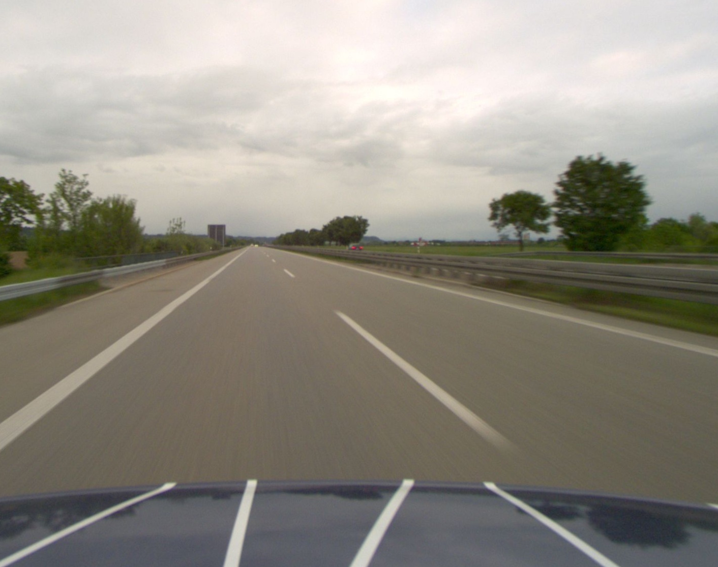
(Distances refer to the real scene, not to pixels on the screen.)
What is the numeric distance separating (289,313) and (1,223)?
53.9 metres

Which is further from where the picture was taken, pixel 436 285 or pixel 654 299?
pixel 436 285

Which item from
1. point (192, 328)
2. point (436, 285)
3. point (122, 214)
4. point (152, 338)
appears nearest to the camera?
point (152, 338)

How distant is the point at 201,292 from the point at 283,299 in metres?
3.75

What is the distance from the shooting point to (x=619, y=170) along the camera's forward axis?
45527 millimetres

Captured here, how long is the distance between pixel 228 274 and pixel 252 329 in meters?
16.2

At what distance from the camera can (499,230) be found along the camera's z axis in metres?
58.0

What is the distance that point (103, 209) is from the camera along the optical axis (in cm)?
3573

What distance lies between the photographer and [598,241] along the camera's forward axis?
154ft

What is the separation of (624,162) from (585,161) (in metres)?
3.37

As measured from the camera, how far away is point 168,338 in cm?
787

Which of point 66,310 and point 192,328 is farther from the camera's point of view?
point 66,310

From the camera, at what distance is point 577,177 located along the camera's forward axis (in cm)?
4622

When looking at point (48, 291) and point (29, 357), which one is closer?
point (29, 357)

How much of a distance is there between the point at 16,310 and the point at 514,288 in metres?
13.0

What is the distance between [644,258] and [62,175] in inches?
1749

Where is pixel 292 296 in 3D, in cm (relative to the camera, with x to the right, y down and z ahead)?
(-215, 40, 1406)

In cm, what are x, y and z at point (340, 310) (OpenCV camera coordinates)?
(-57, 65, 1127)

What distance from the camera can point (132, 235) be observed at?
3804 centimetres

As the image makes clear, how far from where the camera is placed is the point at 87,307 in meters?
11.6

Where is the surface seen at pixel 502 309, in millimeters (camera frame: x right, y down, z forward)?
(3014, 563, 11568)

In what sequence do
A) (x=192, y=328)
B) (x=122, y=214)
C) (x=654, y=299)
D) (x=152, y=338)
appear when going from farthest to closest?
1. (x=122, y=214)
2. (x=654, y=299)
3. (x=192, y=328)
4. (x=152, y=338)

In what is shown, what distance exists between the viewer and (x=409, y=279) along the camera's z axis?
19.7 m
